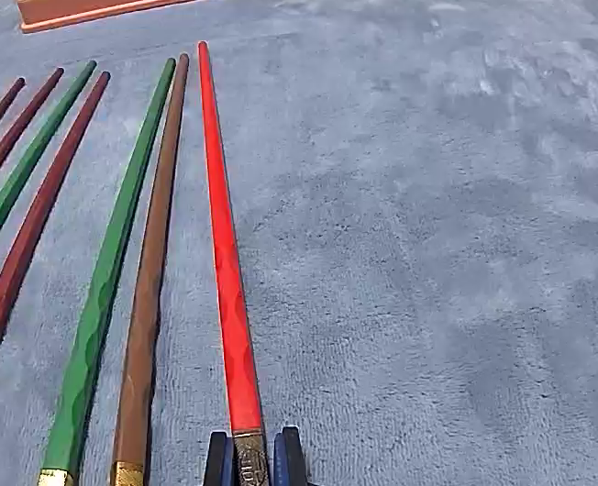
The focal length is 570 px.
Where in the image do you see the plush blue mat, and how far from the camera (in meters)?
[575,292], 0.144 meters

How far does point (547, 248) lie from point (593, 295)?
0.02m

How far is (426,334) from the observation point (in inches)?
5.53

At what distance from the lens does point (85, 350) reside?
142mm

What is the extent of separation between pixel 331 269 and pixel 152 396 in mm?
60

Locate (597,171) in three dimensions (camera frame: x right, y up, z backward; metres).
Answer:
(0.104, 0.028, -0.179)

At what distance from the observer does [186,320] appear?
15.1 cm

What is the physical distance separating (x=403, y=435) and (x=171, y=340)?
0.214ft

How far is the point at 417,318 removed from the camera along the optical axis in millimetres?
144

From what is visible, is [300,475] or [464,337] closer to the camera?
[300,475]

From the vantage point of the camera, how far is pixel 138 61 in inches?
10.48

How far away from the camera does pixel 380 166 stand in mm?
188

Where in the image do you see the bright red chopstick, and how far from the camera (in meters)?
[227, 265], 0.160 meters

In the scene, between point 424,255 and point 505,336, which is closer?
point 505,336

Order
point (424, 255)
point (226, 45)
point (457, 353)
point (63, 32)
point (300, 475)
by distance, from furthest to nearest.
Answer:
point (63, 32) > point (226, 45) > point (424, 255) > point (457, 353) > point (300, 475)

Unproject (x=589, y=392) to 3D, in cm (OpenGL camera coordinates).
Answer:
(7.2, -3.5, -12.3)

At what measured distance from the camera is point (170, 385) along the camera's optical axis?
0.449ft

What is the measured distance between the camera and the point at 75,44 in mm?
299

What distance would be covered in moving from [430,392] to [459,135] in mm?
104
